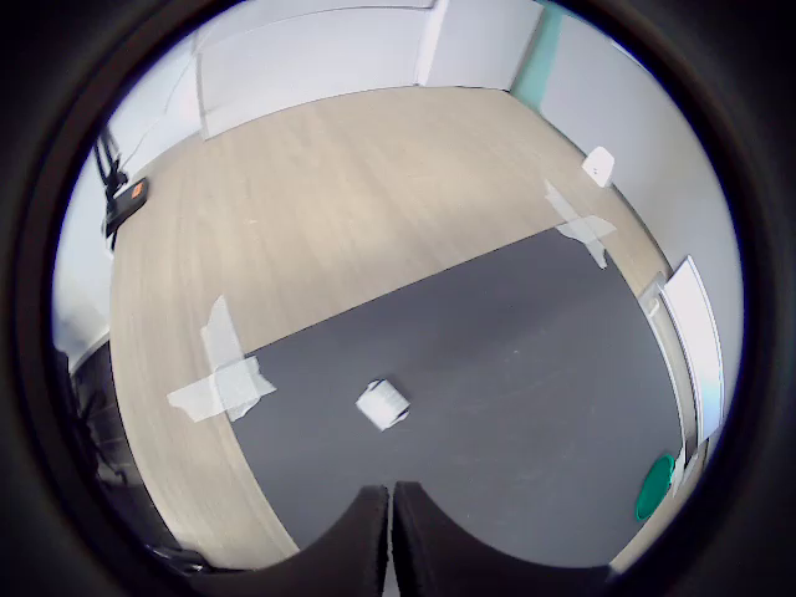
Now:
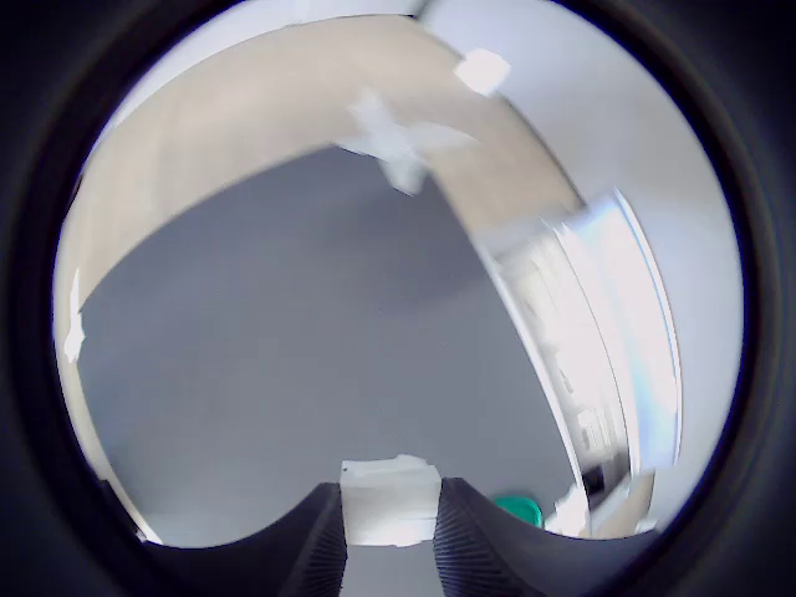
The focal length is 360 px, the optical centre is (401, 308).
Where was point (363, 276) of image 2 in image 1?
[599, 324]
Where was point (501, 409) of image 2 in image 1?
[658, 396]
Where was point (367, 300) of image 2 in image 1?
[604, 339]
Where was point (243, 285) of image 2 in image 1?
[535, 332]
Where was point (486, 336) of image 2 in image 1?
[649, 354]
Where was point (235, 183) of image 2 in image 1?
[496, 249]
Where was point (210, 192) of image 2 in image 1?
[474, 252]
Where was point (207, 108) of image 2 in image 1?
[407, 161]
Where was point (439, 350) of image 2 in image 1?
[635, 365]
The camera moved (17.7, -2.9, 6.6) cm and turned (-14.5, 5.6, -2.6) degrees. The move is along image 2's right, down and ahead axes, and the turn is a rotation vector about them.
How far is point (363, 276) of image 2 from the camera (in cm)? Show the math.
Same point in image 1: (599, 324)
Lens distortion: too large to triangulate
Depth: about 21.6 cm
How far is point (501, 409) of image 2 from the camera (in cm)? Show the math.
Same point in image 1: (658, 396)
Lens distortion: too large to triangulate
Depth: about 21.8 cm
